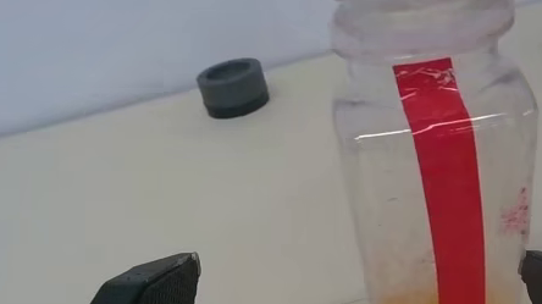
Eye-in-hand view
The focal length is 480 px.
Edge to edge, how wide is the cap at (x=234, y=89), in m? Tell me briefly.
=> It measures about 0.061 metres.
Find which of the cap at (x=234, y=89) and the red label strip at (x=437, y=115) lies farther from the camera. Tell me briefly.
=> The cap is the farther one.
